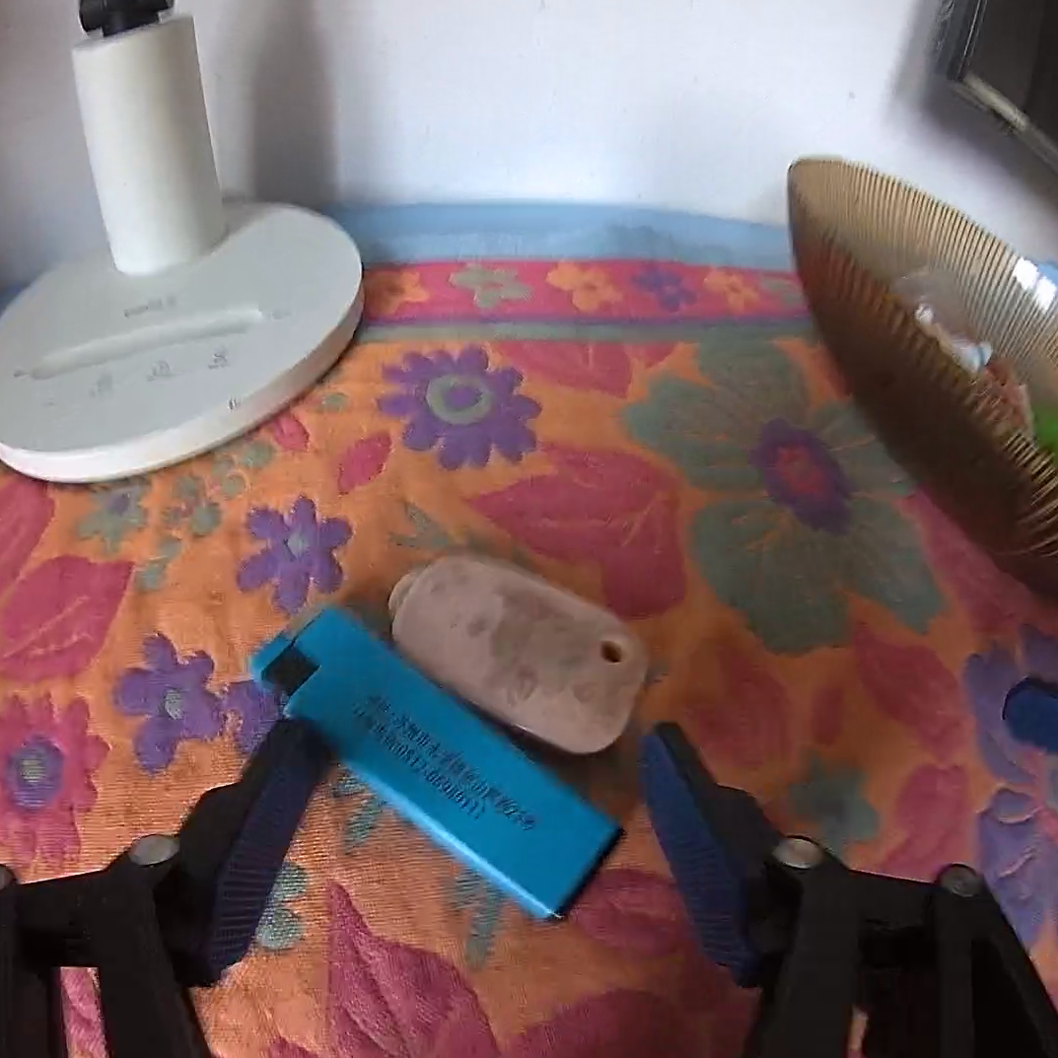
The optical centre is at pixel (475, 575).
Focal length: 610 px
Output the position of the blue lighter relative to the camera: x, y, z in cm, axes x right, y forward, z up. (-0.6, 11.1, -3.6)
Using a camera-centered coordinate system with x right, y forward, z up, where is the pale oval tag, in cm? (1.2, 12.6, -2.0)
